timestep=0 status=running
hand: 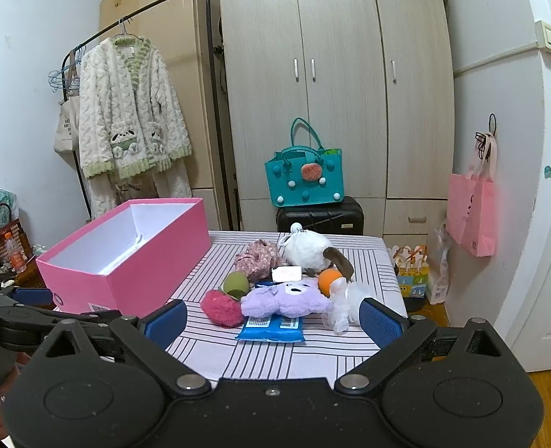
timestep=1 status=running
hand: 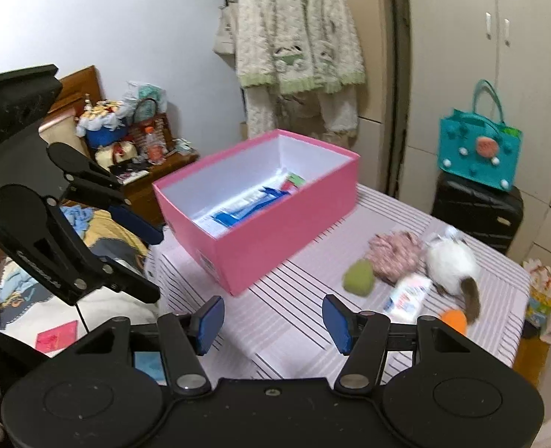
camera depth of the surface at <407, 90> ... 98.8 cm.
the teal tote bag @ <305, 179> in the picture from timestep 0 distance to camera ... 104.9 cm.
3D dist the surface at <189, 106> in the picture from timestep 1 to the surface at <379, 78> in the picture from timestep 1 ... 101.0 cm.
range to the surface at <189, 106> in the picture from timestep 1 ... 140.9 cm.
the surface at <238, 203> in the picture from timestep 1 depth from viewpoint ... 53.4 cm.
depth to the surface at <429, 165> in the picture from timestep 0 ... 113.3 cm.
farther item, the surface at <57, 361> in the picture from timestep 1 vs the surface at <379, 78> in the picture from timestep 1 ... The surface at <379, 78> in the picture from timestep 1.
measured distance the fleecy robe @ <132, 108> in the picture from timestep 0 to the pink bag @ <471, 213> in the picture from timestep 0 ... 139.7 cm.
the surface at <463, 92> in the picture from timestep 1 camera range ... 76.7 cm.
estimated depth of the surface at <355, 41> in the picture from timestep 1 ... 96.1 cm.
